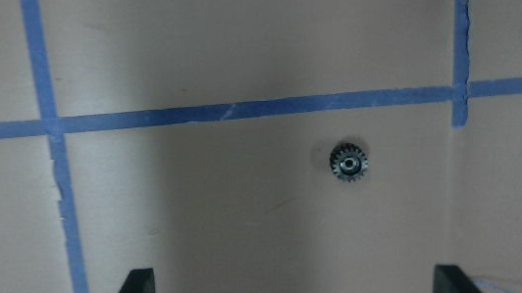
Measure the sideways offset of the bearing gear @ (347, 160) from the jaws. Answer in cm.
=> right 4.2 centimetres
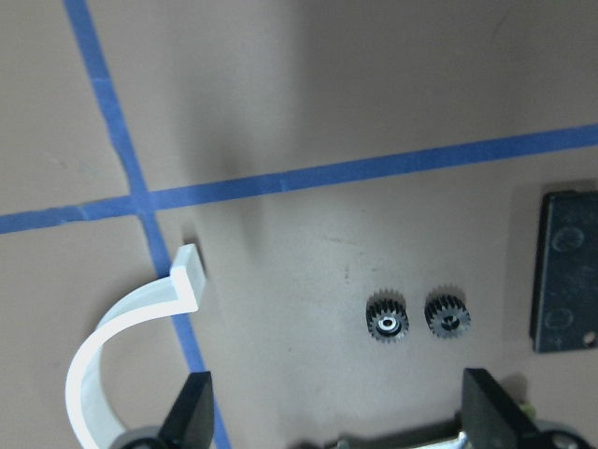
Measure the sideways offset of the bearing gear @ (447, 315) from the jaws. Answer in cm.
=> right 6.2 centimetres
